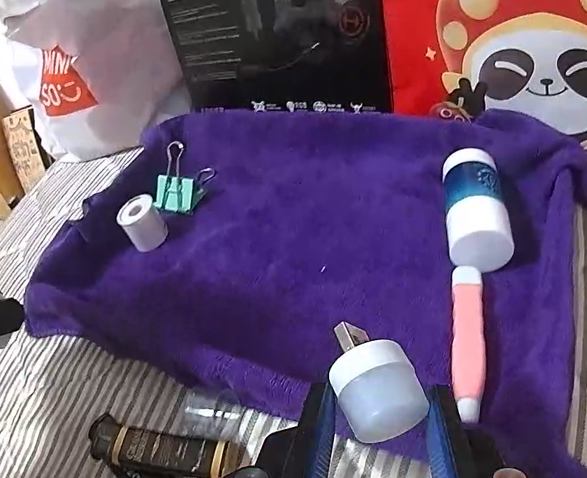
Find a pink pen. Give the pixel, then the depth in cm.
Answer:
(469, 341), 18.8 cm

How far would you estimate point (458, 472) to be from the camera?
6.9cm

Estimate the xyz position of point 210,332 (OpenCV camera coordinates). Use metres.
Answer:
(-0.050, 0.054, 0.247)

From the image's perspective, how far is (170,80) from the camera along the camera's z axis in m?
0.421

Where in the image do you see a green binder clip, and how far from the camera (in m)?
(177, 190), 0.330 m

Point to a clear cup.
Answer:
(210, 412)

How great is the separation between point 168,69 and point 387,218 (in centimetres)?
28.9

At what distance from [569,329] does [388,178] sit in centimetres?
17.0

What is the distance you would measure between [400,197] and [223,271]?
12.7 cm

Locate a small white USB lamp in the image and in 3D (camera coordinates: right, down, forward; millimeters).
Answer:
(378,384), at (21, 38, 106)

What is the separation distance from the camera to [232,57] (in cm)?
37.0

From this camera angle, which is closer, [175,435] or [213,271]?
[175,435]

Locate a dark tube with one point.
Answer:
(161, 449)

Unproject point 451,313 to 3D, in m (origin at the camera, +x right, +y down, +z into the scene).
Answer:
(0.083, 0.039, 0.214)

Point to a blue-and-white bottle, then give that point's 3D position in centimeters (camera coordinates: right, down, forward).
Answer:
(477, 215), at (9.6, -1.4, 21.2)

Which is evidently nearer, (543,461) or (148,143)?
(543,461)

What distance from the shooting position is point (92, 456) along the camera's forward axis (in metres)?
0.189

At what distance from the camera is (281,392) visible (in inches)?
6.85

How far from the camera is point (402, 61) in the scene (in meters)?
0.294

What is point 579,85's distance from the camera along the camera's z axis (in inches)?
9.14

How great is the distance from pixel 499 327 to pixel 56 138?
49.2 cm

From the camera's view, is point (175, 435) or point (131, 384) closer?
point (175, 435)

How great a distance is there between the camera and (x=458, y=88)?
279 millimetres
